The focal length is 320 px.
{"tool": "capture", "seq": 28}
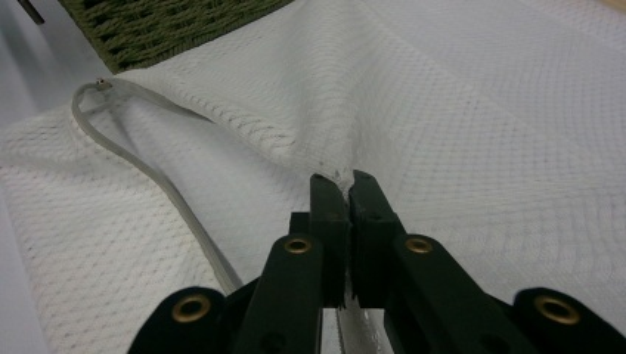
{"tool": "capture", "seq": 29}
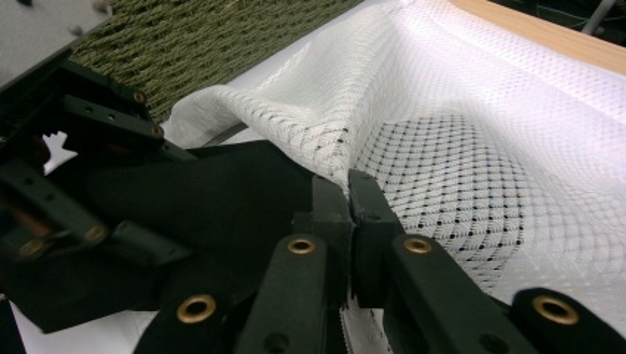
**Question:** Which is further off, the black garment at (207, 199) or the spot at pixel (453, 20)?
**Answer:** The spot at pixel (453, 20).

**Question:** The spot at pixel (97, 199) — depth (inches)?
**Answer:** 6.4 inches.

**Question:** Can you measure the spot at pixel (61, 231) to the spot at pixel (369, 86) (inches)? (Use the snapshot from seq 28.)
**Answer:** 8.8 inches.

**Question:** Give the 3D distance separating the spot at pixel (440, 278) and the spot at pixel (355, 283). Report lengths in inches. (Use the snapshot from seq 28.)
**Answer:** 1.0 inches.

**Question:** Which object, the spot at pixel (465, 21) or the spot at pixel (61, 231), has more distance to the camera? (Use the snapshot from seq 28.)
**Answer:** The spot at pixel (465, 21).

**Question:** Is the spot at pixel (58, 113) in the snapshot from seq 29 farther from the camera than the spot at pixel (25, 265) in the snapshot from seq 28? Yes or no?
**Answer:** No.

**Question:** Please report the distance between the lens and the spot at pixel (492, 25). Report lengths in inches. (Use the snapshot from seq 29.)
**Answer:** 13.5 inches.

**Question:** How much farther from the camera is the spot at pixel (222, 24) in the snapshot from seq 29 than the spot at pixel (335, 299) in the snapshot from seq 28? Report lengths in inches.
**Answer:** 8.3 inches.

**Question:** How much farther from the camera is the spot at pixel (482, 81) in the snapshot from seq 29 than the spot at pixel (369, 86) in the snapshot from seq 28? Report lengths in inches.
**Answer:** 2.3 inches.

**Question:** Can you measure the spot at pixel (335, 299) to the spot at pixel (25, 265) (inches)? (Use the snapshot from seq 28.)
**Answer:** 7.7 inches.

